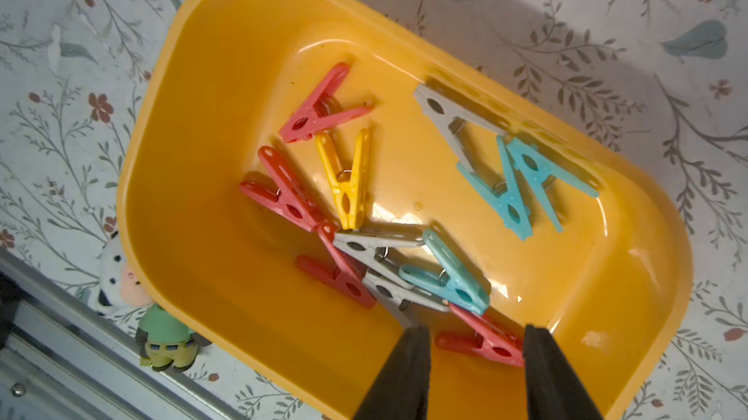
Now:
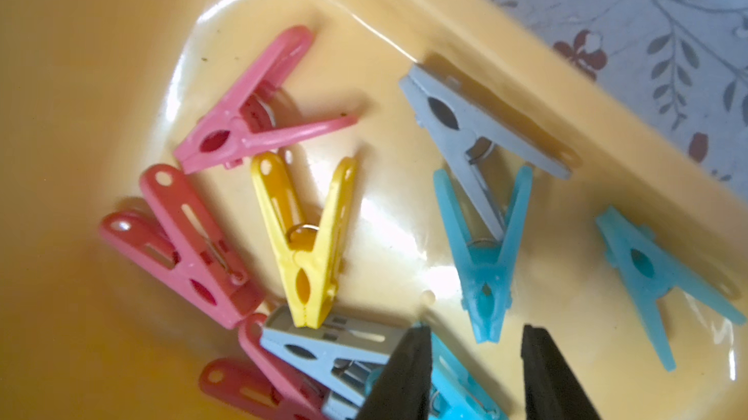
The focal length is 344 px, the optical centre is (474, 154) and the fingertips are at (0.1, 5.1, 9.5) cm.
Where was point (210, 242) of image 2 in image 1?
[295, 185]
